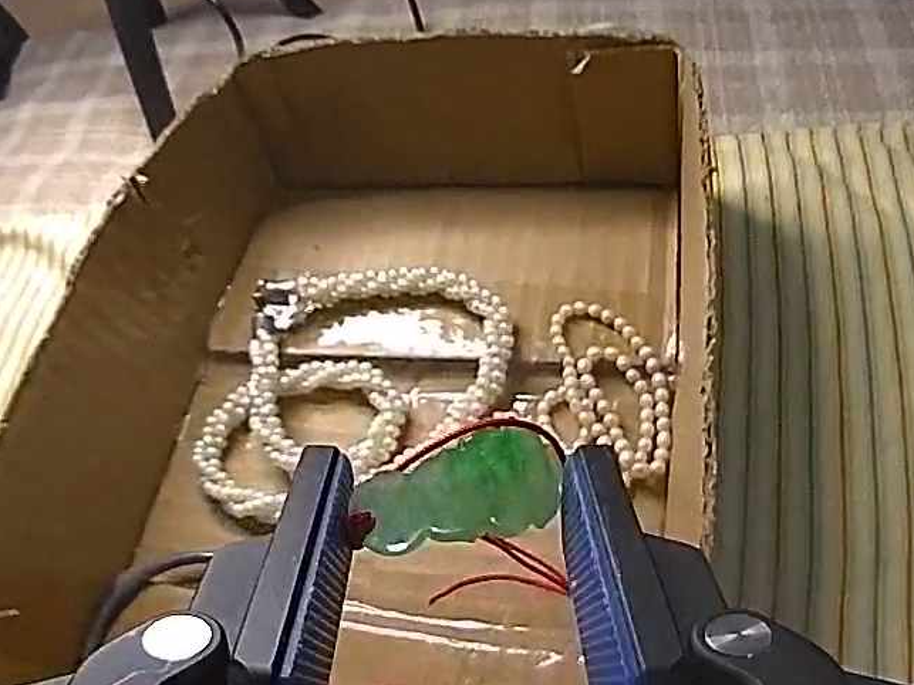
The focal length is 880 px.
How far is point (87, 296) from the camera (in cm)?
24.8
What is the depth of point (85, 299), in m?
0.248
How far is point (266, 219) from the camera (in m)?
0.328
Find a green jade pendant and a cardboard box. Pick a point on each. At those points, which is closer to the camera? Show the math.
Green jade pendant: at (486, 483), depth ≈ 12.3 cm
Cardboard box: at (542, 169), depth ≈ 30.6 cm
Compare the depths: 12.3 < 30.6
Closer: green jade pendant
